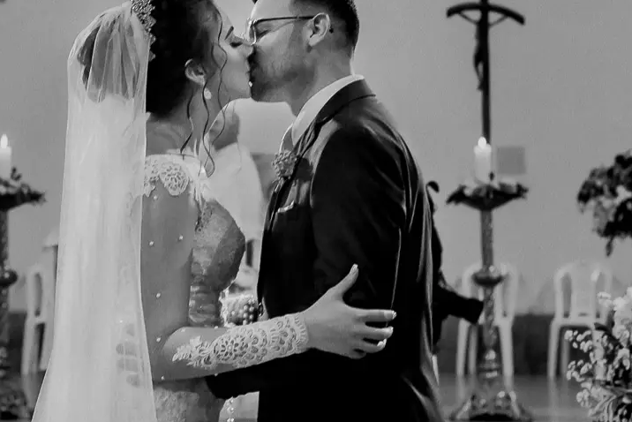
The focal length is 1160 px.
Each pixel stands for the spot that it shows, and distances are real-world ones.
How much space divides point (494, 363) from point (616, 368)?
3286 millimetres

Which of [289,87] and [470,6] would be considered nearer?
[289,87]

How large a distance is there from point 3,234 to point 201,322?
3946 millimetres

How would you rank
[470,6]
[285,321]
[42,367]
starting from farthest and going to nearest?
[42,367] > [470,6] > [285,321]

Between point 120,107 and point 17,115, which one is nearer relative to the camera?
point 120,107

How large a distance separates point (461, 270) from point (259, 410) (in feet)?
24.6

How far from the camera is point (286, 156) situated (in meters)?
2.38

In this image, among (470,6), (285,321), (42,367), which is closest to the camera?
(285,321)

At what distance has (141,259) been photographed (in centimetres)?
246

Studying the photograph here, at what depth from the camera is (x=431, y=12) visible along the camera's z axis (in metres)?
9.96

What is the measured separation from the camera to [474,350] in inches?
351

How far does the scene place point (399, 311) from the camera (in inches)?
92.2

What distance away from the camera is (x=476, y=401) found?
20.5 feet

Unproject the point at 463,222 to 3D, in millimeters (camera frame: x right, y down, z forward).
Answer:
(1242, 101, 9904)

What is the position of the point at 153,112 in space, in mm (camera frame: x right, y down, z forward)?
(-365, -221, 2587)

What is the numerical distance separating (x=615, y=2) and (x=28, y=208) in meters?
5.18

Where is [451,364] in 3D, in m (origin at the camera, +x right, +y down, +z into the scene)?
(1.10, 1.25, 9.55)

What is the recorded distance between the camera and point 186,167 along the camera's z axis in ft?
8.16

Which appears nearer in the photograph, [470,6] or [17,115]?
[470,6]

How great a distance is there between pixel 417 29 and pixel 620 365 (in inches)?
280

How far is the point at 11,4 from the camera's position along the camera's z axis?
31.7ft

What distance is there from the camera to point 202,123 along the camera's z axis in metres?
2.57

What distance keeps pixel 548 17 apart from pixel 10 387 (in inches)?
227
